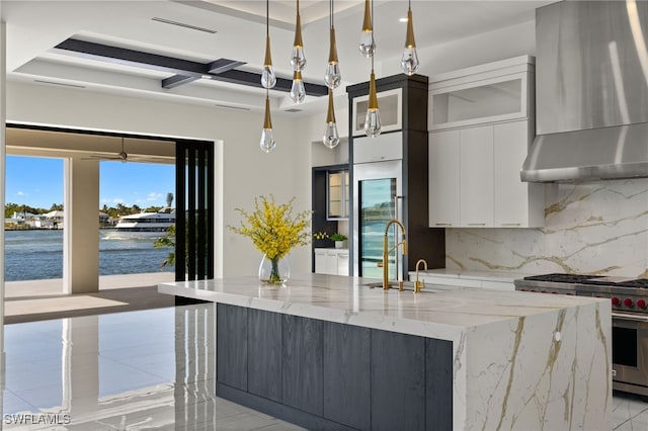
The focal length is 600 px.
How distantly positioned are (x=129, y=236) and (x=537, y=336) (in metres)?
14.5

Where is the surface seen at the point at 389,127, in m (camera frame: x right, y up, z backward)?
(0.64, 0.85, -5.86)

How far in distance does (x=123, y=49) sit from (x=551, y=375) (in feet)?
18.2

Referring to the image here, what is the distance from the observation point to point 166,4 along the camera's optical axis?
181 inches

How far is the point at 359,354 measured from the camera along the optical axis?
331 centimetres

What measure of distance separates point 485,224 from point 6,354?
4.72 m

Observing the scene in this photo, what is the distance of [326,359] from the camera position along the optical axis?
11.5 feet

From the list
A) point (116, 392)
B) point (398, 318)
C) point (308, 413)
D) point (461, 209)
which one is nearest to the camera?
point (398, 318)

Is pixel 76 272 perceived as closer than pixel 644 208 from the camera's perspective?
No

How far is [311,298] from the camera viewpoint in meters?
3.27

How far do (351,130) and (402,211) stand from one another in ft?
3.75

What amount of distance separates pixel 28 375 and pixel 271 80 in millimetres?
3365

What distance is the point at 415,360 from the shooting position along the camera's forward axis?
302 cm

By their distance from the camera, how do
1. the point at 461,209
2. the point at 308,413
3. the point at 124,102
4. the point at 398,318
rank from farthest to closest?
1. the point at 124,102
2. the point at 461,209
3. the point at 308,413
4. the point at 398,318

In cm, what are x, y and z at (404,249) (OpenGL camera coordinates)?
(46, -19, -343)

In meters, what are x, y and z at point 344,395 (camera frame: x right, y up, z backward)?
(0.12, -1.01, -3.39)

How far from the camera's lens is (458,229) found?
5973mm

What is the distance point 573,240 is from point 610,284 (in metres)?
0.81

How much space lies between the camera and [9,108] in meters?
7.24

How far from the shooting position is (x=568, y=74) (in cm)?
470

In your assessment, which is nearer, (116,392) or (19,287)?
(116,392)

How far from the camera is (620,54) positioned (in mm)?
4363

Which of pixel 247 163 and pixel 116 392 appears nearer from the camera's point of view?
pixel 116 392
